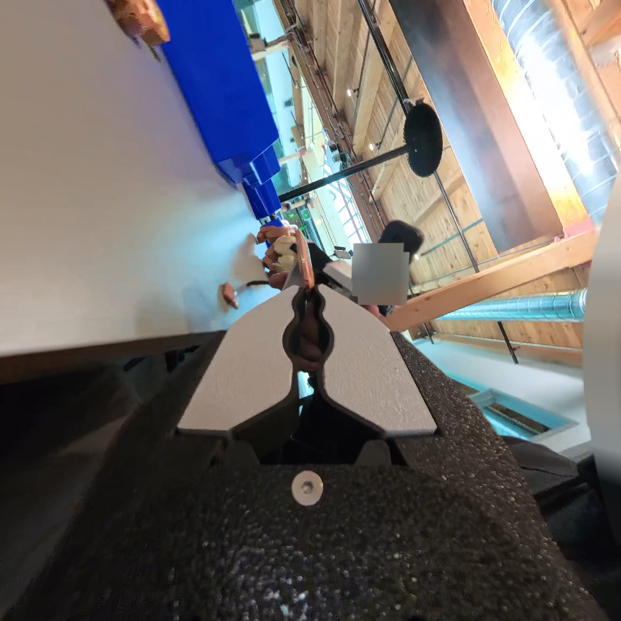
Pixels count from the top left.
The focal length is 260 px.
### What's the distance between the spot at (205,300) and the spot at (540,329) (centimetres)? Roughly is fine. Just the number.
420

### Tell me the distance from the viewpoint to the spot at (205,300). In centimetres, please. Roughly is fine. Just the number.
15

### I want to know how far the spot at (565,394) is from the camera. In centimetres, please. Roughly is fine. Just the number.
232

